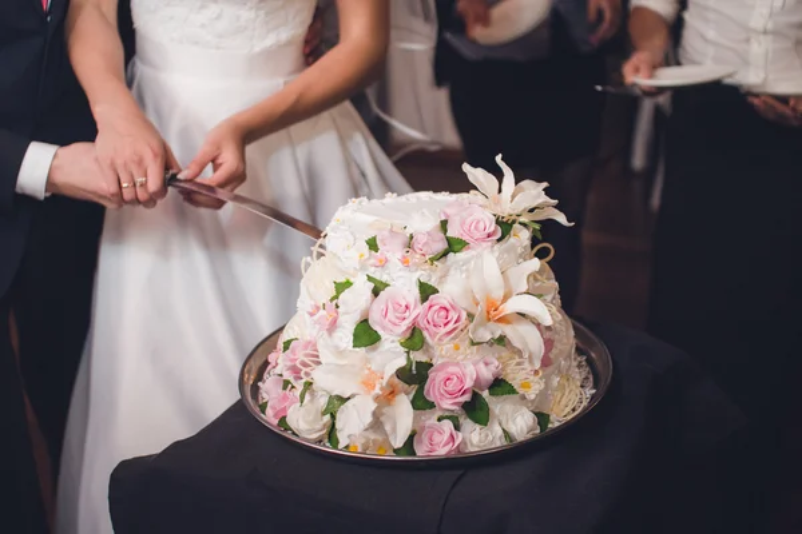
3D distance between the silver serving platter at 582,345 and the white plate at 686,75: 0.67 metres
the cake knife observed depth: 1.82 metres
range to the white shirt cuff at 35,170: 1.89 metres
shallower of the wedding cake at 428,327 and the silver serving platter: the wedding cake
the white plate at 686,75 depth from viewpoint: 2.20 metres
